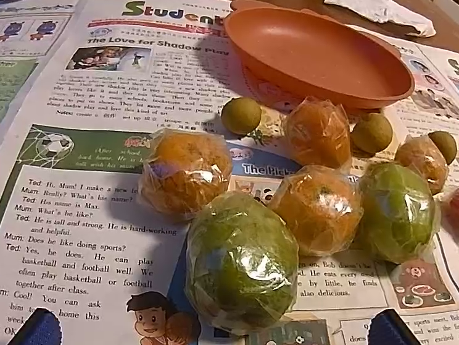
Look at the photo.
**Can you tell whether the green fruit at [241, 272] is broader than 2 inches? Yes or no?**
no

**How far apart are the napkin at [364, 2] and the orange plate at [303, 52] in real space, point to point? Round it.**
Somewhere around 11 inches.

